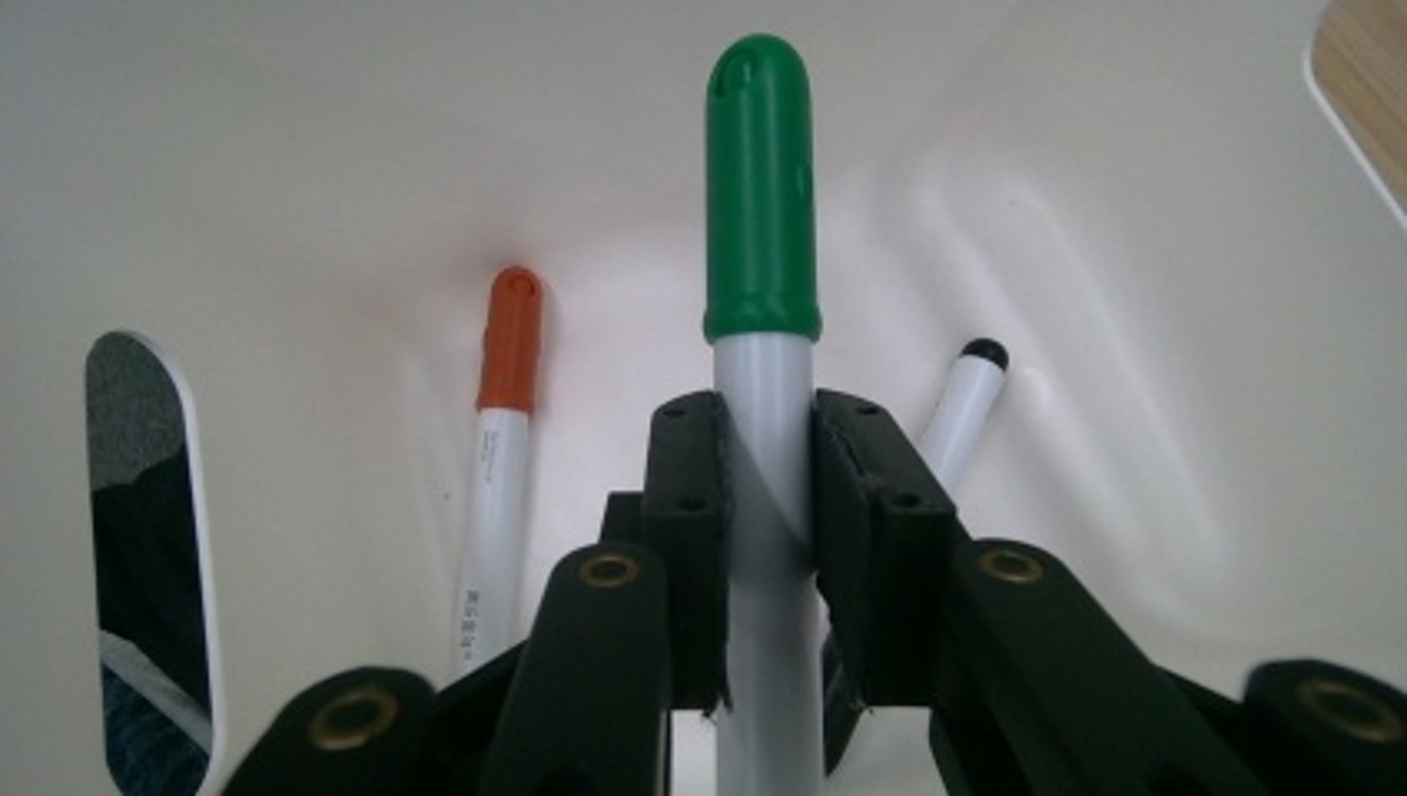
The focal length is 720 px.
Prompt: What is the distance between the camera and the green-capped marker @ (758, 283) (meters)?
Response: 0.10 meters

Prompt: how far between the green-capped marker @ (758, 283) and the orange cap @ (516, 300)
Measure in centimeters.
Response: 14 centimeters

